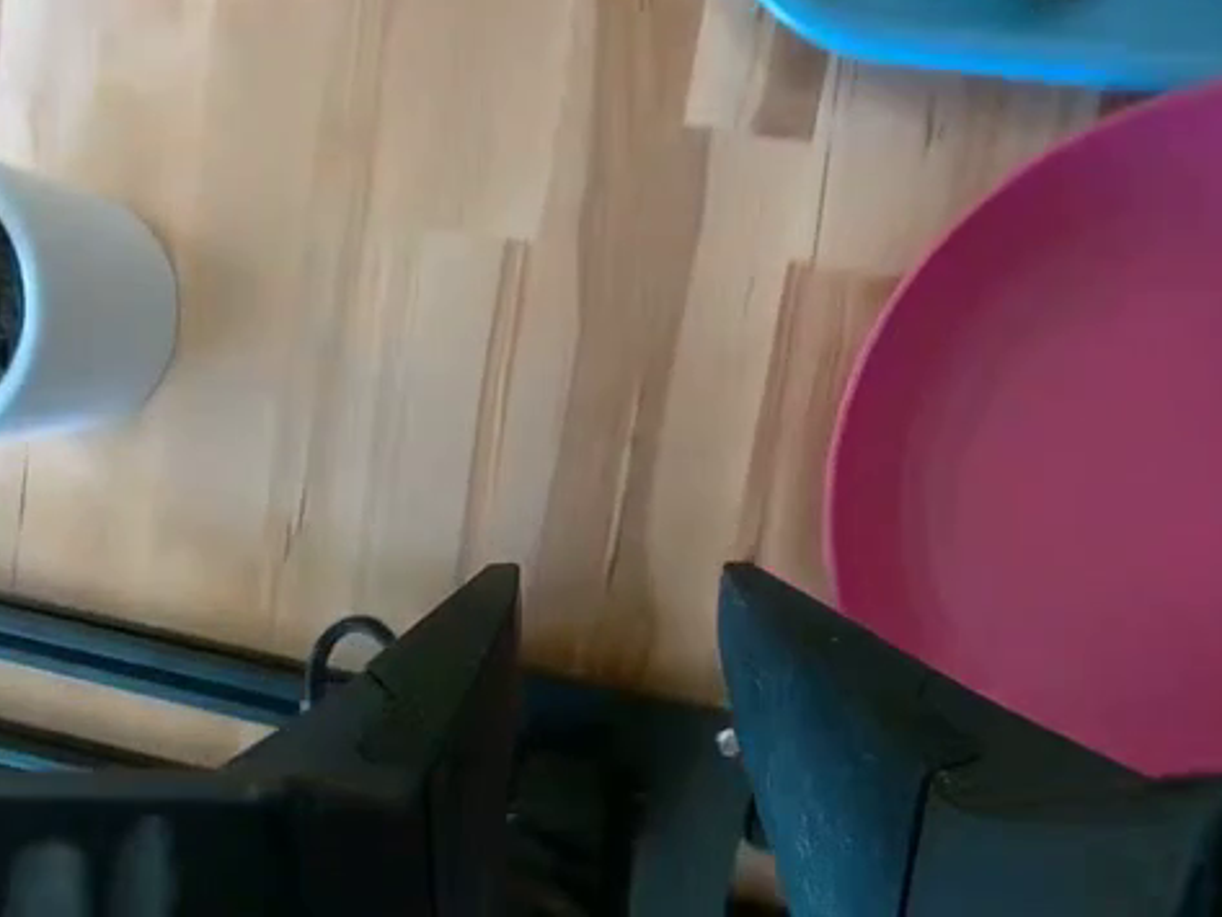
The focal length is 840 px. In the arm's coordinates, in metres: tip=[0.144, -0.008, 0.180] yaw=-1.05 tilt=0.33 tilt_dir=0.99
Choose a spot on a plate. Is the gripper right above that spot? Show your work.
Plate: at (1117, 453)
Spot straight below the gripper: (667, 480)
Error right in the image ≈ 0.149 m
Error up in the image ≈ 0.010 m
Image right, in the arm's axes = (cos(yaw), sin(yaw)) = (cos(-1.05), sin(-1.05)) = (0.498, -0.867)
Image up, in the arm's axes = (-sin(yaw), cos(yaw)) = (0.867, 0.498)
Move = error right · image right + error up · image up = 0.149 · (0.498, -0.867) + 0.010 · (0.867, 0.498) = (0.083, -0.124) m
Goal = tip + move = (0.144, -0.008) + (0.083, -0.124) = (0.227, -0.132) m
Length of the move = √(0.083² + (-0.124)²) = 0.149 m
Lined up (within 0.02 m)? 0.149 ≥ 0.02, so no
